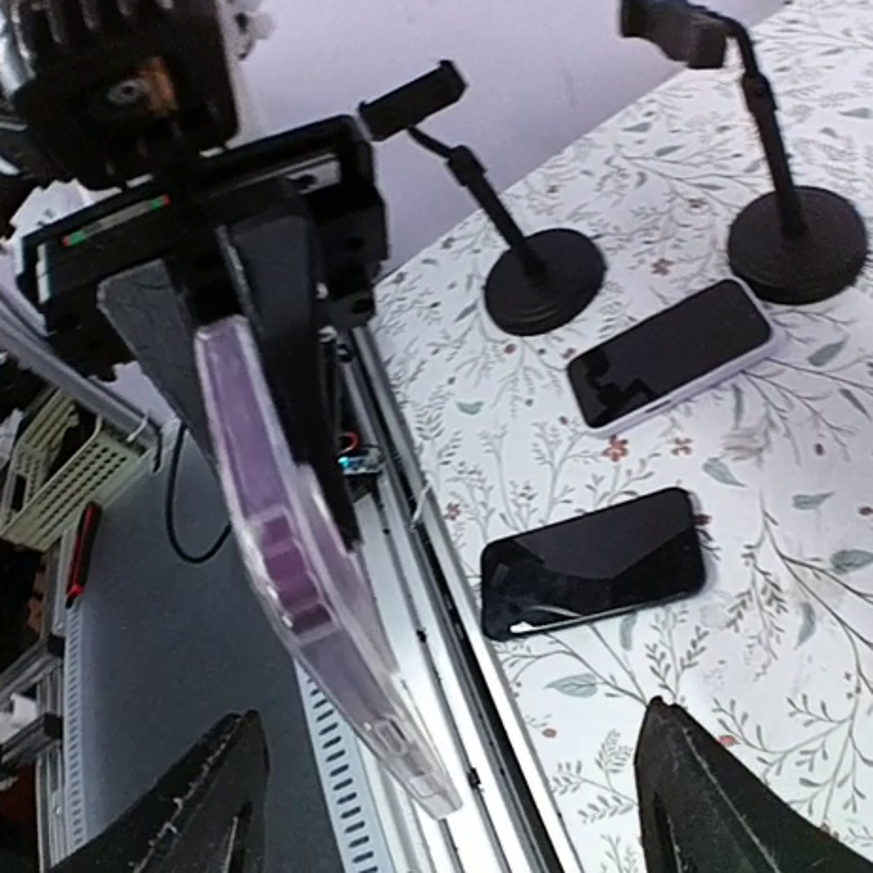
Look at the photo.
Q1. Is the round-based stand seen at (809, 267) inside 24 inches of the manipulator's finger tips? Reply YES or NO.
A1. YES

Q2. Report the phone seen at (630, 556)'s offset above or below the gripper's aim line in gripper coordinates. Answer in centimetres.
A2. The gripper should go 14.6 centimetres down.

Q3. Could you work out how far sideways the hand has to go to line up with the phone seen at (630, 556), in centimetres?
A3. 11.3 centimetres right, more or less.

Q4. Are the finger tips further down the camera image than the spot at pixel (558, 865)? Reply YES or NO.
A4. NO.

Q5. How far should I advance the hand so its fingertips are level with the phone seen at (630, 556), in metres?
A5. Around 0.236 metres forward.

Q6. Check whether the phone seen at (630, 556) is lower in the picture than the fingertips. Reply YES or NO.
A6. NO.

